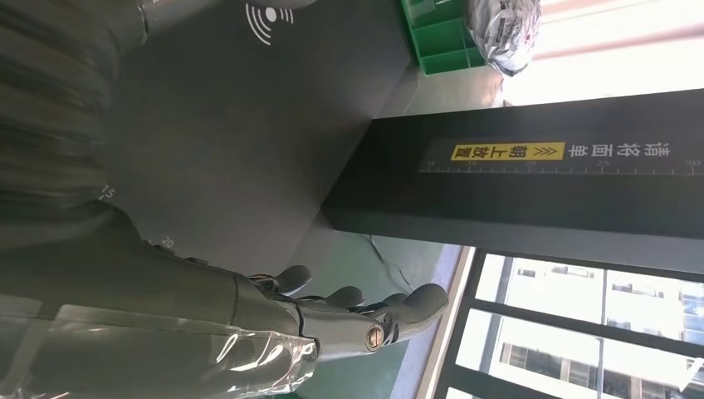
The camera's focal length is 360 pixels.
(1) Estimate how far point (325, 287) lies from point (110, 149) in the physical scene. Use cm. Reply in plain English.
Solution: Measured in 3D, the distance from point (110, 149) to point (325, 287) is 23.8 cm.
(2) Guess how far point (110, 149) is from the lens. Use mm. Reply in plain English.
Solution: The distance from the camera to point (110, 149) is 186 mm.
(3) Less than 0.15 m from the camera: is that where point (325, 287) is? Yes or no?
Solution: no
